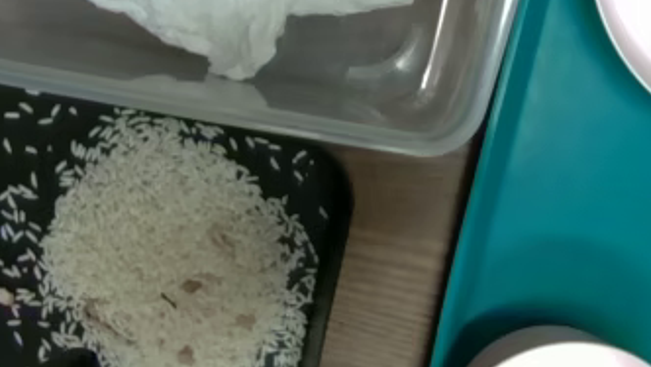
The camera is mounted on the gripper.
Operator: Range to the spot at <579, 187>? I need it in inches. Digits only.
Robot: 11.9
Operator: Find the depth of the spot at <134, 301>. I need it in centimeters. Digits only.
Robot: 32.8
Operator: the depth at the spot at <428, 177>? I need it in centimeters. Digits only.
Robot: 31.1
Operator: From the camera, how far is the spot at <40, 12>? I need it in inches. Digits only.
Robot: 12.1
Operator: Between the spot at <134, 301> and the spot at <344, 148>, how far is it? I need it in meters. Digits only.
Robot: 0.127
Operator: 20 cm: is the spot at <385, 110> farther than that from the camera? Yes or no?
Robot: yes
